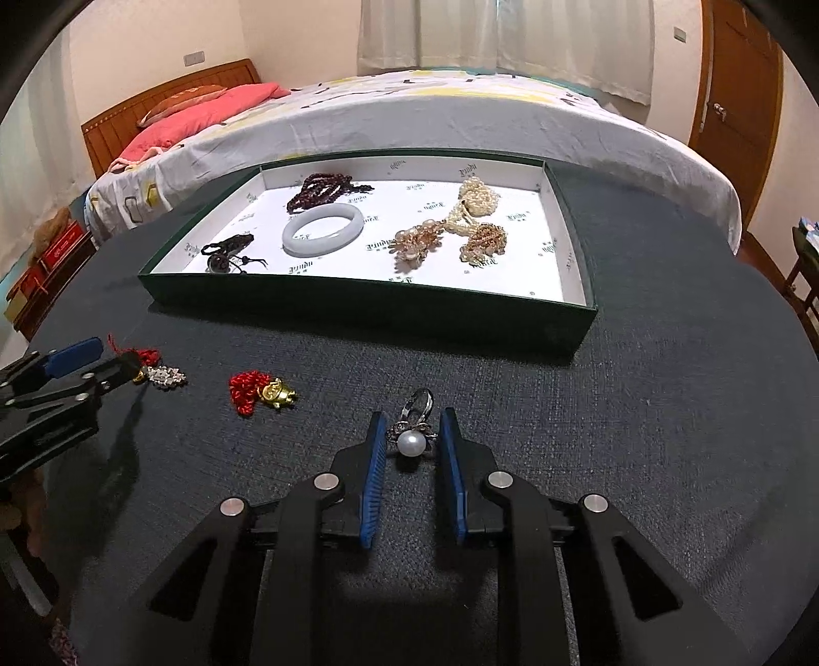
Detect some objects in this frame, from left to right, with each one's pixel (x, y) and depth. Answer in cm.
black cord necklace: [222, 256]; 21.9 cm
white jade bangle: [330, 243]; 21.6 cm
bed: [421, 108]; 38.7 cm
green jewelry box tray: [548, 308]; 12.9 cm

